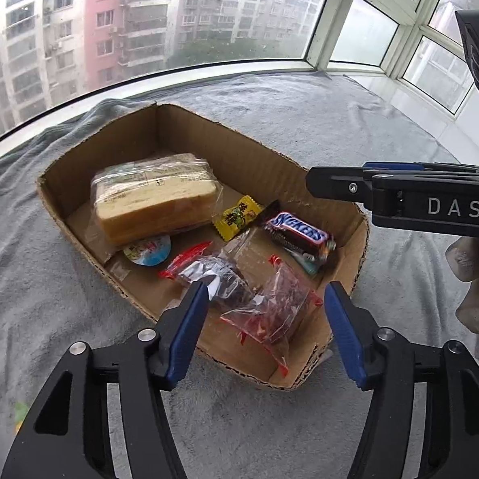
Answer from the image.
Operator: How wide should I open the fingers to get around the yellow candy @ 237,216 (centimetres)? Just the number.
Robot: 2.4
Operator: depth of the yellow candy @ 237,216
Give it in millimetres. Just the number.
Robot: 232
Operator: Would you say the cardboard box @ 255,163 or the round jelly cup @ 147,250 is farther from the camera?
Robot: cardboard box
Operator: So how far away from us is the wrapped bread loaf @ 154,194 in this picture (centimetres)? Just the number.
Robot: 17.6
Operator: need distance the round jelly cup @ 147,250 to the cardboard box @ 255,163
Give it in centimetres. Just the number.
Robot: 12.9
